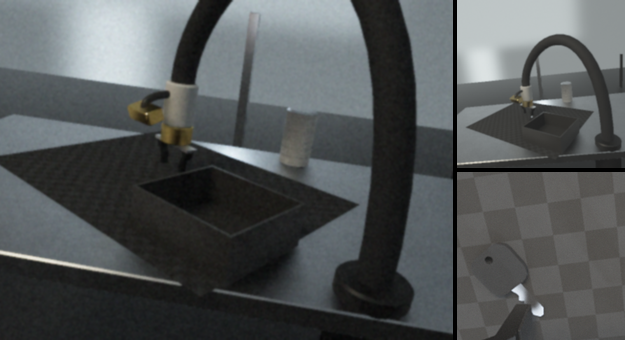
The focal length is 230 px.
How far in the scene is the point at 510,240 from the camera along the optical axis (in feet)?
0.369

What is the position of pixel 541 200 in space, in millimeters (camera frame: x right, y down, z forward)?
(0, -25, 104)

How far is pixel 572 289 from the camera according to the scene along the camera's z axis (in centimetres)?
11.5

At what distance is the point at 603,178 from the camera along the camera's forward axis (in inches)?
3.78

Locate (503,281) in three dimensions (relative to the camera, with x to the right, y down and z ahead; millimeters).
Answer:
(-18, 13, 116)

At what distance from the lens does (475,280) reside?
123 mm

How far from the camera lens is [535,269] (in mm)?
115

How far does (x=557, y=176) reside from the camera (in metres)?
0.099

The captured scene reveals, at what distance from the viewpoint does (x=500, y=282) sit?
0.116 meters

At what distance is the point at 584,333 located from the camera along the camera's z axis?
0.122 meters

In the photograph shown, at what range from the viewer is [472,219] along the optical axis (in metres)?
0.112
